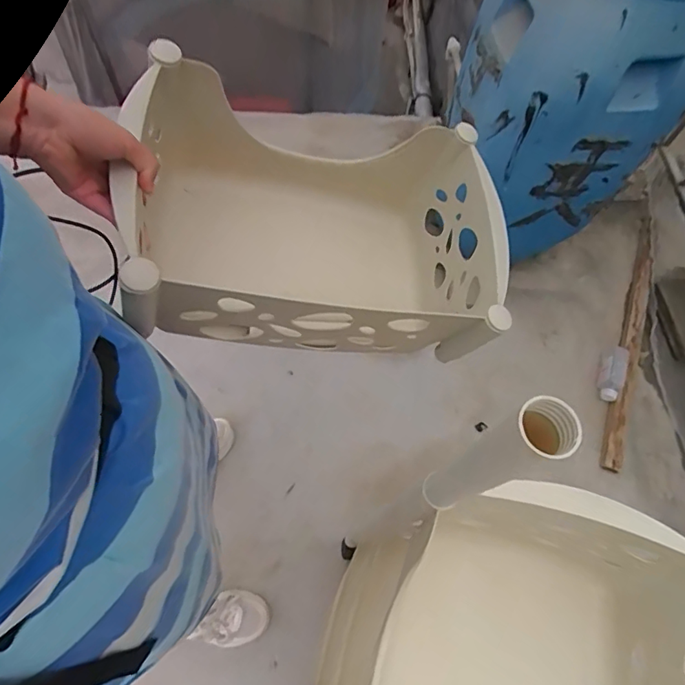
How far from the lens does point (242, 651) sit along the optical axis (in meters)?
1.178

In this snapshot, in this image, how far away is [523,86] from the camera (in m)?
1.012

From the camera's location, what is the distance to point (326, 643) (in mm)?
1039

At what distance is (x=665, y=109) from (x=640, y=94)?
9.3 cm

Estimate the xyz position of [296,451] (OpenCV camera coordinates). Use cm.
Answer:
(-12.1, 28.8, 133.0)

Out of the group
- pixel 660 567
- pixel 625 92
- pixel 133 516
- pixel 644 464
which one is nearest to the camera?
pixel 133 516

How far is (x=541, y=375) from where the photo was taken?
145.6cm

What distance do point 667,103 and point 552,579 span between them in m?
0.994

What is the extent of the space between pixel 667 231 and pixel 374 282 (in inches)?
52.52

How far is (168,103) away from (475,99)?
2.664ft

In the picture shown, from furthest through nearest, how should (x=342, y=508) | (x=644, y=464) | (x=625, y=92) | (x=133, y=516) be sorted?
1. (x=644, y=464)
2. (x=342, y=508)
3. (x=625, y=92)
4. (x=133, y=516)

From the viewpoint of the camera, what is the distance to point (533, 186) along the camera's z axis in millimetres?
1165

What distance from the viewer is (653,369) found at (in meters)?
1.560

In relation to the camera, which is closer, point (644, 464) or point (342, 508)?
point (342, 508)

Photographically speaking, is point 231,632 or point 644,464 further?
point 644,464

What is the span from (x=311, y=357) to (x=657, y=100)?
1.004m

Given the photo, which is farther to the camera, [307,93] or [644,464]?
[307,93]

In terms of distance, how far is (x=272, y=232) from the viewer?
2.783ft

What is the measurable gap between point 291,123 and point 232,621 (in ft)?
4.706

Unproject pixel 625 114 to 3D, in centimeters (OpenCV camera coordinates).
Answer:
(57.9, -46.7, 102.9)

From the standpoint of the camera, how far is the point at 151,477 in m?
0.358

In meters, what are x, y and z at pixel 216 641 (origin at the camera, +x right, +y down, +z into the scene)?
(-0.279, 0.664, 1.116)

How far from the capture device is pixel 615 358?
1489 mm
